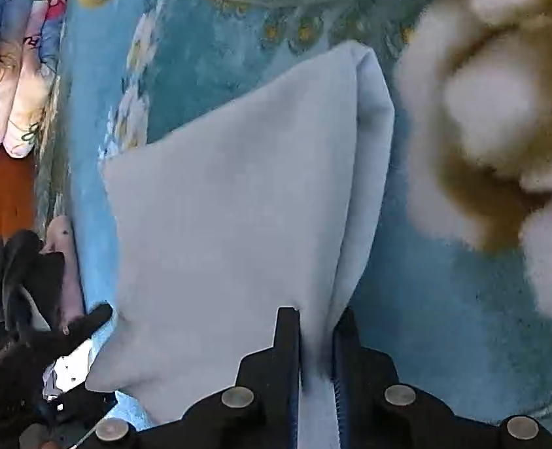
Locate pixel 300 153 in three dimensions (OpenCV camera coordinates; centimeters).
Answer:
(1.0, -2.8, 15.9)

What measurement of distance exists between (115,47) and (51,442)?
429 millimetres

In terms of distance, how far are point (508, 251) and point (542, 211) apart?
0.050 feet

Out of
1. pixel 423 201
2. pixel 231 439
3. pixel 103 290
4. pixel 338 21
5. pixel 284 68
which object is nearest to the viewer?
pixel 231 439

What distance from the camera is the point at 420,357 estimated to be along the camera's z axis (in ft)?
0.40

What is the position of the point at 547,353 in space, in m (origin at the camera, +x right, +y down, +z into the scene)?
(0.074, 0.036, 0.088)

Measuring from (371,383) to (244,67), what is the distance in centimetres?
17.3

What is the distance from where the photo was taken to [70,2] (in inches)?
33.12

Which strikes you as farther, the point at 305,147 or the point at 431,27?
the point at 305,147

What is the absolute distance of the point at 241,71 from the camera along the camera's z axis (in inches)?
8.11

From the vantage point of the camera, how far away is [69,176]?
2.155ft

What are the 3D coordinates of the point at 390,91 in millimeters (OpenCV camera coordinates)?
(39, -46, 129)

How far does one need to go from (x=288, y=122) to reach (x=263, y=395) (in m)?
0.11

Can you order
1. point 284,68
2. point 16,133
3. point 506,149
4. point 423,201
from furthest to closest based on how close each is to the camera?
point 16,133
point 284,68
point 423,201
point 506,149

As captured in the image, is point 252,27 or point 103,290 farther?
point 103,290

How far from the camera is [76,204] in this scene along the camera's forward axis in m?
0.59

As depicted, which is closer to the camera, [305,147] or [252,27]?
[305,147]

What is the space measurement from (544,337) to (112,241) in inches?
16.75

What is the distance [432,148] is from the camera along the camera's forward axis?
0.12 metres

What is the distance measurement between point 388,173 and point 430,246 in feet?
0.10

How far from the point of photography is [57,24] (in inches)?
35.46

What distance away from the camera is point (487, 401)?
10.2 cm

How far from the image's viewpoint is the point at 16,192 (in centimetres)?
105.5
